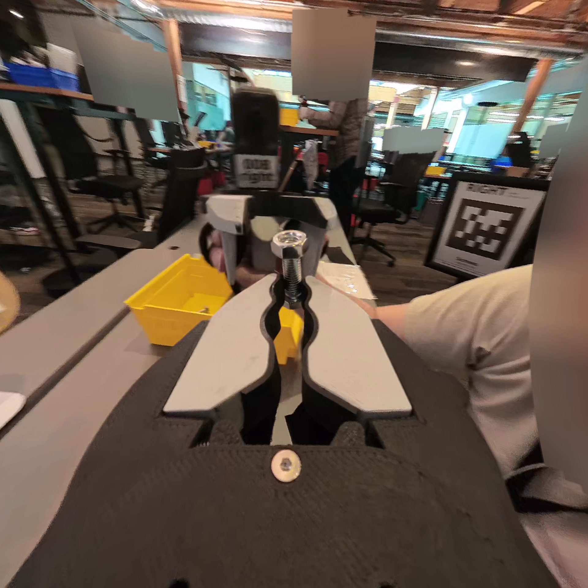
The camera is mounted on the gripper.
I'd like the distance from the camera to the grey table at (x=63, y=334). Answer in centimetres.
47.6 cm

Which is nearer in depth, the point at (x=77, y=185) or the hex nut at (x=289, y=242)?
the hex nut at (x=289, y=242)

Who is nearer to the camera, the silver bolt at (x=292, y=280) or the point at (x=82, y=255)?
the silver bolt at (x=292, y=280)

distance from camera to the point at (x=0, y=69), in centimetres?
155.7 cm

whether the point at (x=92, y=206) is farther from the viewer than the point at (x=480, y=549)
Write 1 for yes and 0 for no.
1

